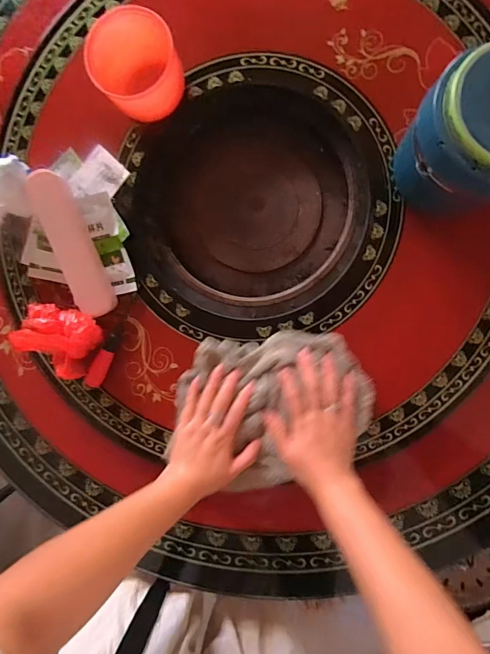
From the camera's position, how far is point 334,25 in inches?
19.56

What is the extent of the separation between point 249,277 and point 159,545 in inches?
16.84

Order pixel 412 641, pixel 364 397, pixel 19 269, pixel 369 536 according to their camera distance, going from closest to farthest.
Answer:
pixel 412 641 < pixel 369 536 < pixel 364 397 < pixel 19 269

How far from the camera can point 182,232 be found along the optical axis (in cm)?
57.2

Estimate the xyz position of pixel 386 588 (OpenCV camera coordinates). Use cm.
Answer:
(13.3, 24.4, 35.6)

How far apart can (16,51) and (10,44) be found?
15mm

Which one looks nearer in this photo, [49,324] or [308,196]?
[49,324]

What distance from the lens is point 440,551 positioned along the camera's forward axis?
1.966 ft

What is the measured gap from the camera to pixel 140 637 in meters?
0.494

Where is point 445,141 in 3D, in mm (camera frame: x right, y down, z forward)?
(186, -173, 346)

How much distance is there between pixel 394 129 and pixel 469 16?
0.547ft

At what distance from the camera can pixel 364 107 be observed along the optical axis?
49.4cm

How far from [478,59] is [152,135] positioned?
15.87 inches

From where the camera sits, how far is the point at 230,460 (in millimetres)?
501

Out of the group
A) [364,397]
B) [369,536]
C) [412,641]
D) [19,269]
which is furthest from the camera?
[19,269]

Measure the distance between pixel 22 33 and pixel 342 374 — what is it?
71.5 centimetres

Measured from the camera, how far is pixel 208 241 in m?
0.580

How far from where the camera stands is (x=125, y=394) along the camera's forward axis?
54.7cm

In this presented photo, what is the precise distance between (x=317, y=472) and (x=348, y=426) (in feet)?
0.235

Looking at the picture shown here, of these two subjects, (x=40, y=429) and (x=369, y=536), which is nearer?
(x=369, y=536)

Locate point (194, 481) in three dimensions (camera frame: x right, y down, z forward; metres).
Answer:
(-0.063, 0.193, 0.479)

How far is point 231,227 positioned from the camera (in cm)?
58.2

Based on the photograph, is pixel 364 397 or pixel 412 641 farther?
pixel 364 397
